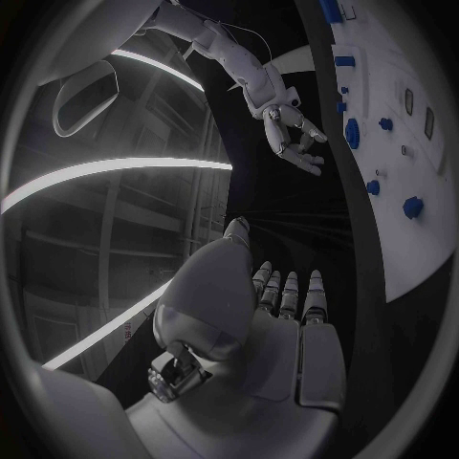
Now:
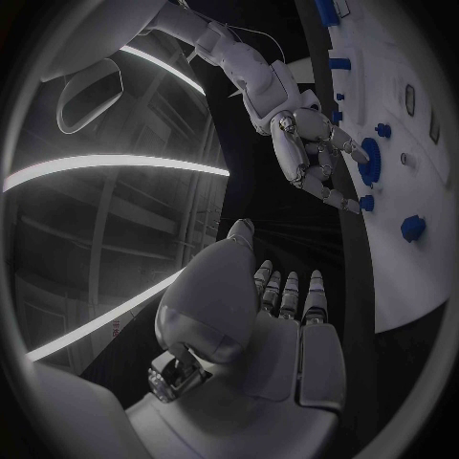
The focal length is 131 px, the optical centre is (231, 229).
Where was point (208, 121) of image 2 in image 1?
[207, 117]
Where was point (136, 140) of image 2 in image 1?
[136, 142]
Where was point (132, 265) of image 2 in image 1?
[140, 266]
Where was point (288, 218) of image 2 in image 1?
[294, 207]
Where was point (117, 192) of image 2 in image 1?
[120, 196]
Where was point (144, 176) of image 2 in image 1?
[147, 177]
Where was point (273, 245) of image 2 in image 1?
[281, 234]
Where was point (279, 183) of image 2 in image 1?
[283, 173]
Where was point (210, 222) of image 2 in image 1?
[215, 217]
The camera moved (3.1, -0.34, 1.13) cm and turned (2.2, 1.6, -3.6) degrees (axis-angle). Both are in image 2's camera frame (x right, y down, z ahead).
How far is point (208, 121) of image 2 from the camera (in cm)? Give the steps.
Same point in image 1: (207, 117)
Lens distortion: too large to triangulate
Estimated depth ≈ 275.3 cm
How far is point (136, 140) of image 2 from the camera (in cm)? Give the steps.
Same point in image 1: (136, 142)
Lens distortion: too large to triangulate
Estimated depth ≈ 156.4 cm
